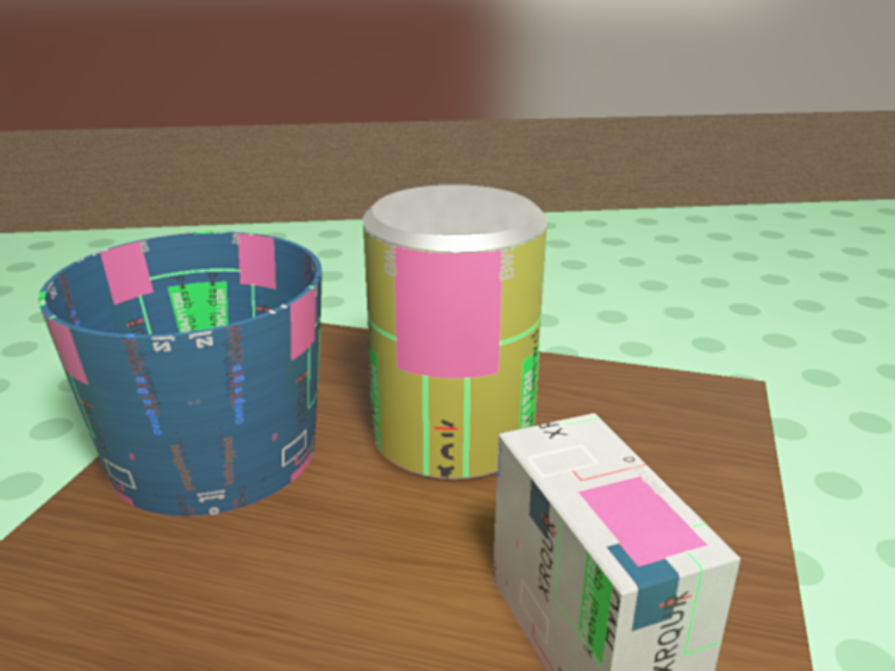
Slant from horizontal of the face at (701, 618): 90°
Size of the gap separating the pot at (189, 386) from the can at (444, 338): 1.7 cm
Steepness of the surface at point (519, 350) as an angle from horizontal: 90°
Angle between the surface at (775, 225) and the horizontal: 0°
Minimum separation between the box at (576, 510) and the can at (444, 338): 5.3 cm
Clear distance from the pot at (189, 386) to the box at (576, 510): 9.3 cm
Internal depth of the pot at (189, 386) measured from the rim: 8.3 cm
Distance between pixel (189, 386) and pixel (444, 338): 9.4 cm
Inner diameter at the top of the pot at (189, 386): 10.3 cm
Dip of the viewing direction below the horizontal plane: 27°
